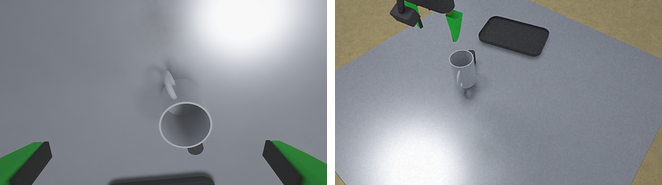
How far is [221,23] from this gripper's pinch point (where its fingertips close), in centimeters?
30.8

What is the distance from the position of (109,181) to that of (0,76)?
32.3 cm

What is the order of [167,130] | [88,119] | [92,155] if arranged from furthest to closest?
[92,155] > [88,119] > [167,130]

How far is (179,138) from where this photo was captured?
329 millimetres

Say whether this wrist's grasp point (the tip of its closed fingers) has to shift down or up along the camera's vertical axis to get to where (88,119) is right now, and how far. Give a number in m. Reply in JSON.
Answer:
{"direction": "down", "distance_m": 0.032}

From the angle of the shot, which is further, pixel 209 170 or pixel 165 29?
pixel 209 170

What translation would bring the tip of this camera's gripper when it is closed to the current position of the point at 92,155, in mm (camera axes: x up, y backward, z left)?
(-118, -360, 160)

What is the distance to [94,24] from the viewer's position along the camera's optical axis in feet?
1.145

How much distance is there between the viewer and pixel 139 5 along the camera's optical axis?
0.336m

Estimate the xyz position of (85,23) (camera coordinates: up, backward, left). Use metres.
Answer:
(0.121, -0.349, 0.137)

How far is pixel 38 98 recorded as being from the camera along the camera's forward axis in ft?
1.324

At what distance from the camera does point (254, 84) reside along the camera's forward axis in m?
0.384

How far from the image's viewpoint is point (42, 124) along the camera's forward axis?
16.75 inches

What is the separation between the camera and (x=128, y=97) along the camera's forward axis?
0.399 metres

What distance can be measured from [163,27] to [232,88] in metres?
0.176

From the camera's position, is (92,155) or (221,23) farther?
(92,155)

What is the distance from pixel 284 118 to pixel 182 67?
9.37 inches

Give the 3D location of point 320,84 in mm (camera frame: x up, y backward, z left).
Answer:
(15, -382, -301)

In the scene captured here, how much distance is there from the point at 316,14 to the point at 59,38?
44.7cm

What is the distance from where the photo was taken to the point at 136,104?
0.404 m

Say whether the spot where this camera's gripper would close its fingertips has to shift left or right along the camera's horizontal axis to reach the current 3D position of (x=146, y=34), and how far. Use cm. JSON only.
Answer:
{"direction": "left", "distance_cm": 2.8}

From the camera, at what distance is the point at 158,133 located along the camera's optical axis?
42.8 centimetres

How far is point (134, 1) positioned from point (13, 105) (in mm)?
326

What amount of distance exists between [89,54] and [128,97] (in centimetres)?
10.9

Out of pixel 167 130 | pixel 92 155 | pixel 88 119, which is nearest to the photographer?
pixel 167 130

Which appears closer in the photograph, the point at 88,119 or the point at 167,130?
the point at 167,130

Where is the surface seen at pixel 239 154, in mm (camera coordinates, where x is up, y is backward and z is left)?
(-138, -444, -169)
